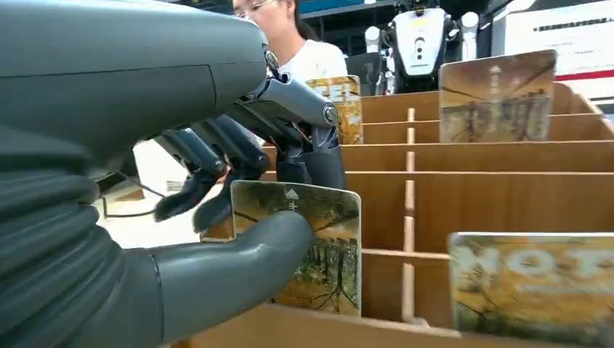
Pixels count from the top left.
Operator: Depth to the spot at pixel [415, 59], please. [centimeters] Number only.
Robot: 198.8
